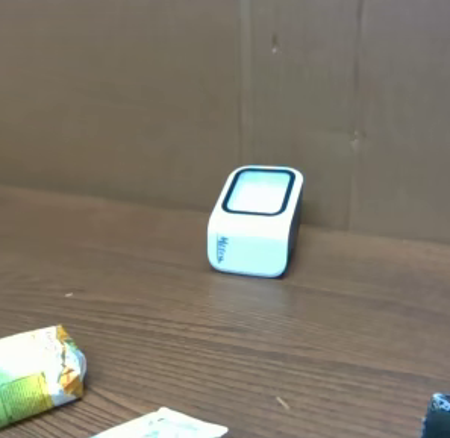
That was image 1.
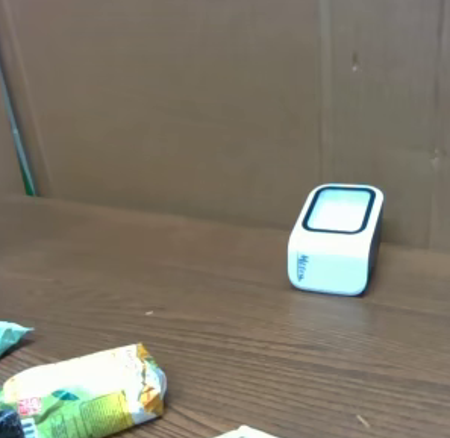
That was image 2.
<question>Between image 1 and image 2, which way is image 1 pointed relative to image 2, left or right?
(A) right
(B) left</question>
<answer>(A) right</answer>
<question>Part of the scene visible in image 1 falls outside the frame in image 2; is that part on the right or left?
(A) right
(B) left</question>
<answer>(A) right</answer>
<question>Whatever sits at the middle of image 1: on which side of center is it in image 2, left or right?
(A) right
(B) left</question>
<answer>(A) right</answer>
